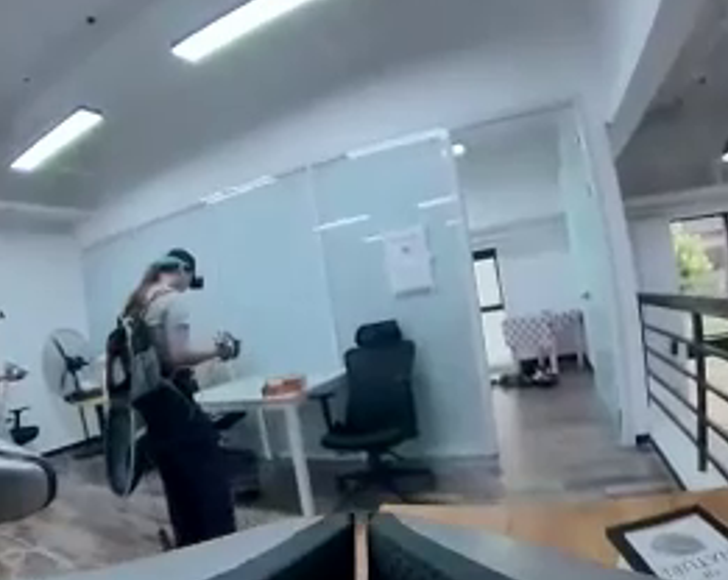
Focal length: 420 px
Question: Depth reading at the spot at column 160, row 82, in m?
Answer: Maybe 3.46 m.

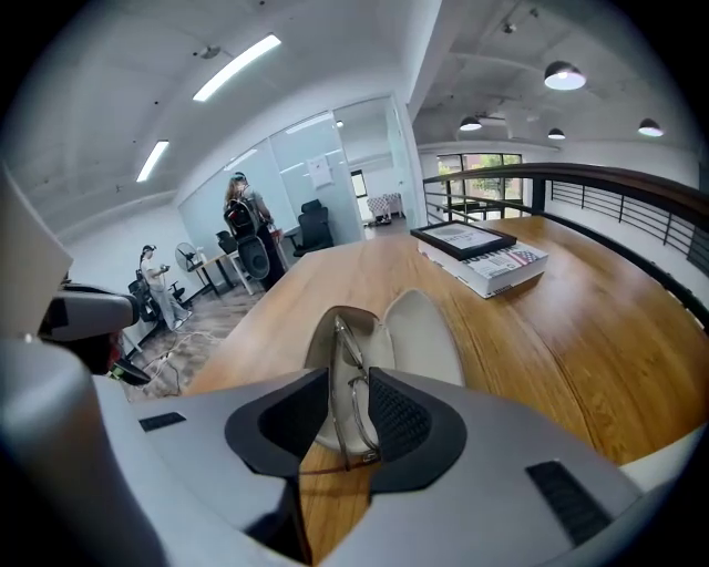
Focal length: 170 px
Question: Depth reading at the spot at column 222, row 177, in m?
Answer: Maybe 2.42 m.

